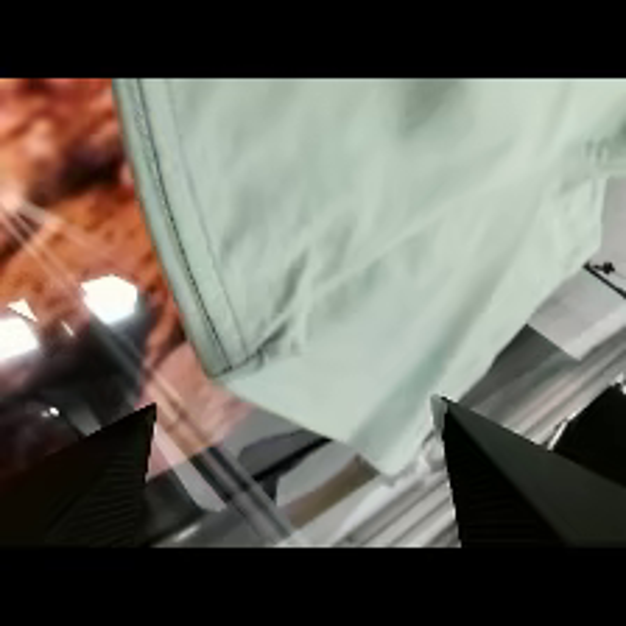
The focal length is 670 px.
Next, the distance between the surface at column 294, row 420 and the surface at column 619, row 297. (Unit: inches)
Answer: 15.2 inches
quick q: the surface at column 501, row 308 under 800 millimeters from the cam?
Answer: Yes
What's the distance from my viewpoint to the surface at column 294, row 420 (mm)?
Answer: About 324 millimeters.
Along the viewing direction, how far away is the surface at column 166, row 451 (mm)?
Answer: It's about 265 millimeters away.
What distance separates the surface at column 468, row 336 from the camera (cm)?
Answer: About 41.2 centimeters from the camera.
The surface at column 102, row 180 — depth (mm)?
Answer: Somewhere near 169 millimeters.
